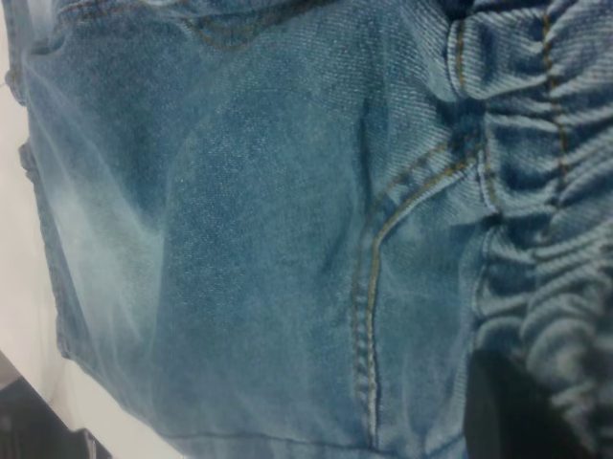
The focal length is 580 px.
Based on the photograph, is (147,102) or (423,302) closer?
(423,302)

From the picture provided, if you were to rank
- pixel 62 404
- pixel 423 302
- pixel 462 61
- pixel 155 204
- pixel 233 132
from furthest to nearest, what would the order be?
pixel 62 404 → pixel 155 204 → pixel 233 132 → pixel 423 302 → pixel 462 61

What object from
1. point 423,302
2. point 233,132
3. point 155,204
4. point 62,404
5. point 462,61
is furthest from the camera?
point 62,404

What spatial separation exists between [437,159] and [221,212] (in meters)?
0.11

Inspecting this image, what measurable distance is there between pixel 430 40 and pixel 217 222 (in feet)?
0.41

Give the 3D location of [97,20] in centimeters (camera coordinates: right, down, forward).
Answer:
(-9.0, -9.5, 25.9)

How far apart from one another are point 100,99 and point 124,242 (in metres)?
0.08

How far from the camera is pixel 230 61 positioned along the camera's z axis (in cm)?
20.9

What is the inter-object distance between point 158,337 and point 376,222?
0.539 feet

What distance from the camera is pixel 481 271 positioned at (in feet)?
0.45

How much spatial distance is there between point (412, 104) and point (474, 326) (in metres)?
0.06

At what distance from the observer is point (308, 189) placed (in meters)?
0.19

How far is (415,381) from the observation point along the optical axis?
17.4 cm

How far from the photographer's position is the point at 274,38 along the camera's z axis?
0.18 m

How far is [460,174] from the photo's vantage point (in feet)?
0.44

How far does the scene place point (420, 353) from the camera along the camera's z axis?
0.17 meters

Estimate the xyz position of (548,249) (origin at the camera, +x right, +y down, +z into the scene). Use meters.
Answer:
(0.050, 0.003, 0.118)

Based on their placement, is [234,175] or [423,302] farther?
[234,175]

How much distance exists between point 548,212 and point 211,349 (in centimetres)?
17.7

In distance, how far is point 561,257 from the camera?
4.54 inches

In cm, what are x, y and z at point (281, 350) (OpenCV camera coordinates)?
(-0.8, 4.5, 22.7)

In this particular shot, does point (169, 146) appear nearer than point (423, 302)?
No

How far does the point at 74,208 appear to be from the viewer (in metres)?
0.34
